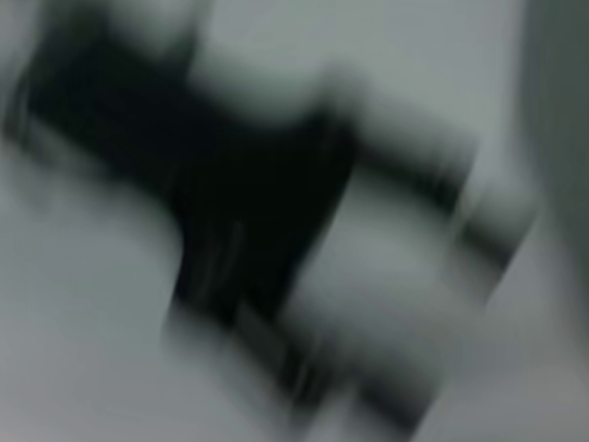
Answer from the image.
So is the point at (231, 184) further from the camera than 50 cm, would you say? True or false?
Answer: False.
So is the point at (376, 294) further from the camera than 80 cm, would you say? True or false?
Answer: False.
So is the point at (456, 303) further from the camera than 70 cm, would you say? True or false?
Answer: False.
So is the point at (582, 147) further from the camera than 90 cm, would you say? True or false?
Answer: False.
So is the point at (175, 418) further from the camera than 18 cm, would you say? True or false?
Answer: True.
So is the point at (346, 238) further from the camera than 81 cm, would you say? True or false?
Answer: False.
